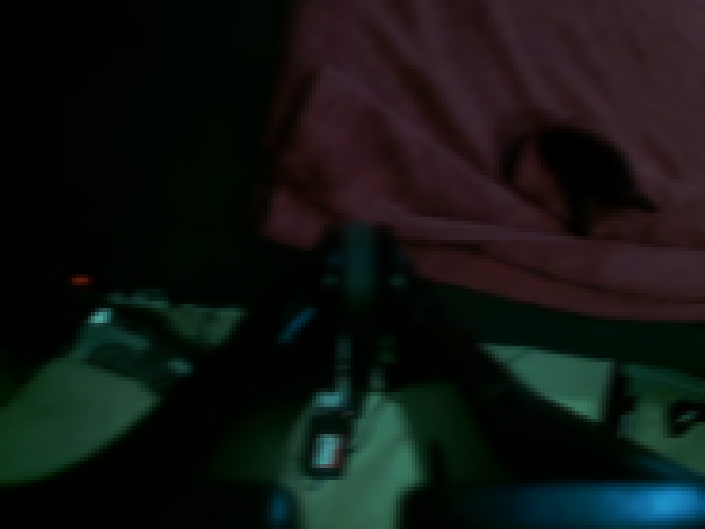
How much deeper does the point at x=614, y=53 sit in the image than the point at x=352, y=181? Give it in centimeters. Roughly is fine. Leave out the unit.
5

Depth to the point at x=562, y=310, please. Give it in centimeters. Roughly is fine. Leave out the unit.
21

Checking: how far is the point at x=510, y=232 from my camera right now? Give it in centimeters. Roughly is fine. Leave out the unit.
19

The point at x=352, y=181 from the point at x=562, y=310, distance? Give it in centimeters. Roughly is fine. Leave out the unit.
13

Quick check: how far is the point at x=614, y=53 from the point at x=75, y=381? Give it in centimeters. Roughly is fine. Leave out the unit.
95

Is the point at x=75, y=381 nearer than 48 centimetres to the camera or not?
no

